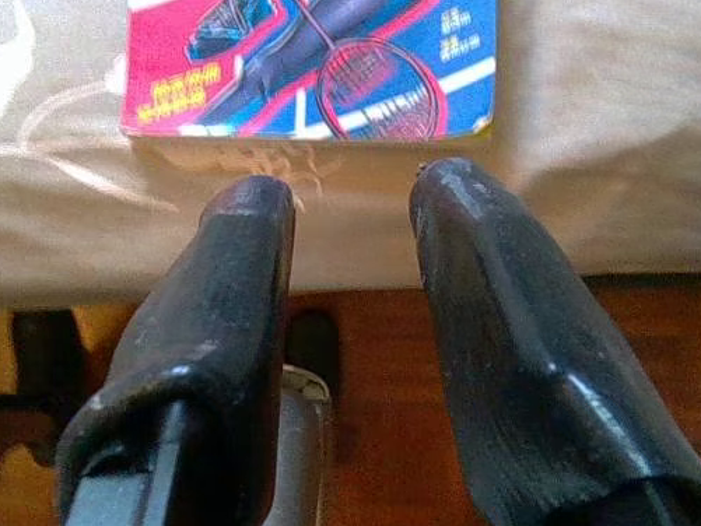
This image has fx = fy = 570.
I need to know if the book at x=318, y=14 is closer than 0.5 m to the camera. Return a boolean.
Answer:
true
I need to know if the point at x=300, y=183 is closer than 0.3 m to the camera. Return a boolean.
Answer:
true
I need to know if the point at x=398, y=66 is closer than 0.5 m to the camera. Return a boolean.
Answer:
true
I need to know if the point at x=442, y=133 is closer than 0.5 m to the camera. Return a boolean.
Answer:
true
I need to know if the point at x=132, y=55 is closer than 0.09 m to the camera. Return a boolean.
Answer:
false
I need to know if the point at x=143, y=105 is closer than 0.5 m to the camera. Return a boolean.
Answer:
true
